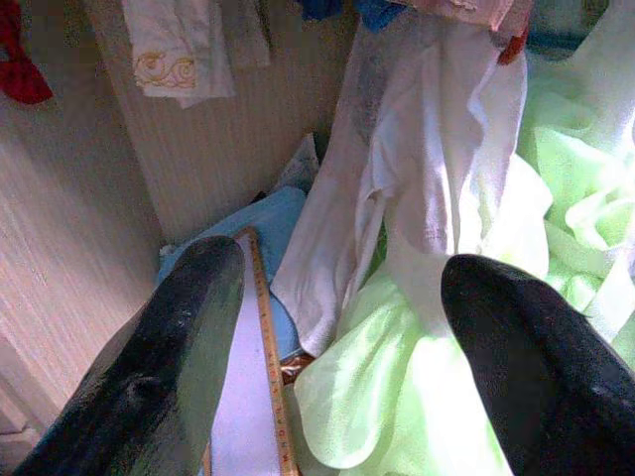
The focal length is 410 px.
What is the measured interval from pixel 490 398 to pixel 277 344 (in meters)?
0.441

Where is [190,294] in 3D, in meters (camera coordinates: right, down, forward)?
(-0.024, 0.010, 0.072)

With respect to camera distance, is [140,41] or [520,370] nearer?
[520,370]

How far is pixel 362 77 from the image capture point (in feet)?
1.435

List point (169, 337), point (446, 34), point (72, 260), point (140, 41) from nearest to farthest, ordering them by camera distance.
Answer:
point (169, 337), point (446, 34), point (140, 41), point (72, 260)

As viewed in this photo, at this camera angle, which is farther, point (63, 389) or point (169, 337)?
point (63, 389)

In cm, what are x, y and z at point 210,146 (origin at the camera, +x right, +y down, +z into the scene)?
(-17.5, -14.4, 63.8)

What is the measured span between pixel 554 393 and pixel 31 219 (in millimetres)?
469

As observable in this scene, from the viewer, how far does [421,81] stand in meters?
0.258

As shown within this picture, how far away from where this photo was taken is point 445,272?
105 millimetres

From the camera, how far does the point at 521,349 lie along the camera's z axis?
70mm

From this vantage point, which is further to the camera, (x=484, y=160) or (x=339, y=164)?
(x=339, y=164)

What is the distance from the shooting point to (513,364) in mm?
73

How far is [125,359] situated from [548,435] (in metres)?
0.067

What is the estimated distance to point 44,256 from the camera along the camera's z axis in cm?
40.7

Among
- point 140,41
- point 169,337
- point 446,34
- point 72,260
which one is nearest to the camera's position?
point 169,337

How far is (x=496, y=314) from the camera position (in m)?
0.078

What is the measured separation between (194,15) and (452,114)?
28.0 centimetres

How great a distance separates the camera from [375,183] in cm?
33.1

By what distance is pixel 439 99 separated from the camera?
0.811 feet

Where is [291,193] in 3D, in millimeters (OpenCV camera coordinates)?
(-46, -66, 612)

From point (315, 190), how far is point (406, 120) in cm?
25.7

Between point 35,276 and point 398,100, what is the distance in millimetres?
377
